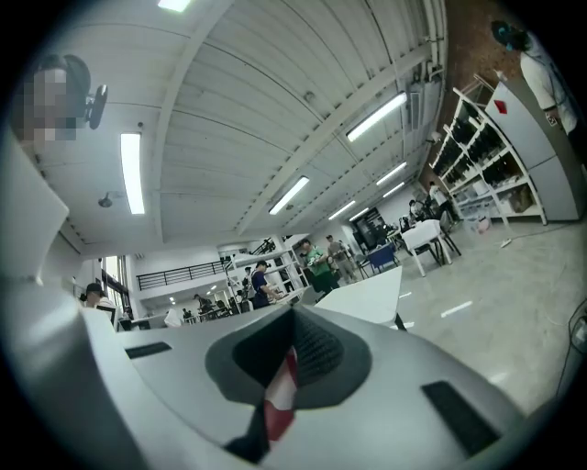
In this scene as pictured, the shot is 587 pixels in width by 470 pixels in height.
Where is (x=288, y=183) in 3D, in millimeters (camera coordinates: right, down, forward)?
(-153, -1198, 3089)

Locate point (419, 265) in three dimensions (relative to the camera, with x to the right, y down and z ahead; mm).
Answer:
(2179, 545, 1897)

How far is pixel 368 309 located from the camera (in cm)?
59.2

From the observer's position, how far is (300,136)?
2001 millimetres

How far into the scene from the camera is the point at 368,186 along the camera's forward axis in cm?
490.9

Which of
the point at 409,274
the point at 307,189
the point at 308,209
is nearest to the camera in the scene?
the point at 409,274

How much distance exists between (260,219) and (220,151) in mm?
2563

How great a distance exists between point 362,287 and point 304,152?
2232mm

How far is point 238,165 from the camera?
80.20 inches

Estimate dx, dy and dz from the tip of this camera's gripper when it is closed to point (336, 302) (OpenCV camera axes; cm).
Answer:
(31.3, 45.3, 83.8)

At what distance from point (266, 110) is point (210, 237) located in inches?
125.89

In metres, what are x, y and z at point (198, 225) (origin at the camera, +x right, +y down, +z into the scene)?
(-2.322, -0.222, 2.922)

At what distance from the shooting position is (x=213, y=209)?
2714 mm

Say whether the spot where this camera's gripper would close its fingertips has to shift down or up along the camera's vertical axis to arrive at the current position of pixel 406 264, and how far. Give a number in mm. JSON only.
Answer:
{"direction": "down", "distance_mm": 751}

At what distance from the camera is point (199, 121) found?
44.89 inches

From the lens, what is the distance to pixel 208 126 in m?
1.253

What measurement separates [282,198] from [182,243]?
8.871ft

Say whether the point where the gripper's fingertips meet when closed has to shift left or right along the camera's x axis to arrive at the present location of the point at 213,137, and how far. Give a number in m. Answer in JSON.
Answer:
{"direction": "left", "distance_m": 1.053}

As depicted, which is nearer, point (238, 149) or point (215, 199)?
point (238, 149)

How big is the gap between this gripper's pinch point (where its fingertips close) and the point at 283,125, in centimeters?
230.4

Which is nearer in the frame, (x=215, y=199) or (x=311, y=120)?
(x=311, y=120)

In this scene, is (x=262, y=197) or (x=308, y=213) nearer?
(x=262, y=197)

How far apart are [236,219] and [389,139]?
4.582m

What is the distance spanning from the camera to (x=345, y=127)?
6.889 ft

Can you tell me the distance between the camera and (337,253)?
4081 mm

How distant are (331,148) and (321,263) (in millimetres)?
2438

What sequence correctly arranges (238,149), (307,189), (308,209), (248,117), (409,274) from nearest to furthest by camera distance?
(248,117)
(238,149)
(409,274)
(307,189)
(308,209)
